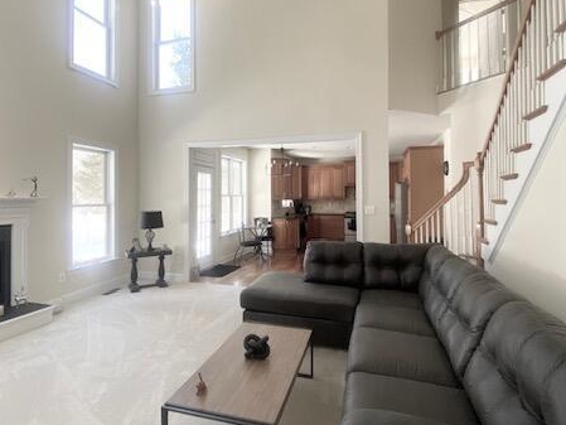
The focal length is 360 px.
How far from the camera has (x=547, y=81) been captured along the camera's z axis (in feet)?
7.62

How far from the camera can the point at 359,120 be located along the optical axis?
4.78 m

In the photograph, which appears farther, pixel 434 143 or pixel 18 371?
pixel 434 143

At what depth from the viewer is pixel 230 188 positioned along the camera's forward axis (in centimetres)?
796

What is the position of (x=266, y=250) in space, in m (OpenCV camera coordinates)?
(-0.40, 0.87, 8.48)

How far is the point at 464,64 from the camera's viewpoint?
552 centimetres

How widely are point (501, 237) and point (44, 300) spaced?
4868mm

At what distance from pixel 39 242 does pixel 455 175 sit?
5.60m

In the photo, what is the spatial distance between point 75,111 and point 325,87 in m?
3.37

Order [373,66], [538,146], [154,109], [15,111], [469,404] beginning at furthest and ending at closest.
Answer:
[154,109], [373,66], [15,111], [538,146], [469,404]

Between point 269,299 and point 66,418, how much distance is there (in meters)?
1.67

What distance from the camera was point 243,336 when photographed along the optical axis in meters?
2.50

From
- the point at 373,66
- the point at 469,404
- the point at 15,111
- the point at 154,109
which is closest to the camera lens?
the point at 469,404

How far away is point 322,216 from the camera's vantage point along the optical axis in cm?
1002

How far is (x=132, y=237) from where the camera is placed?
5678 mm

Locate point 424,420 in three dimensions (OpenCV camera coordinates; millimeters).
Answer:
(506, 743, 1349)

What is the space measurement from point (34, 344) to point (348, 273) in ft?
9.87

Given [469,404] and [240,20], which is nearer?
[469,404]

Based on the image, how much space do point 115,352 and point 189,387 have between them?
165 centimetres

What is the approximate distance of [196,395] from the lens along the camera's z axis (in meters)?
1.80

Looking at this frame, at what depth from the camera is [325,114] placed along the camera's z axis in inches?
193

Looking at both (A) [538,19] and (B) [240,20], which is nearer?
(A) [538,19]

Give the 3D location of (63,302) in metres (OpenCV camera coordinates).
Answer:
(-2.73, 1.10, 4.42)
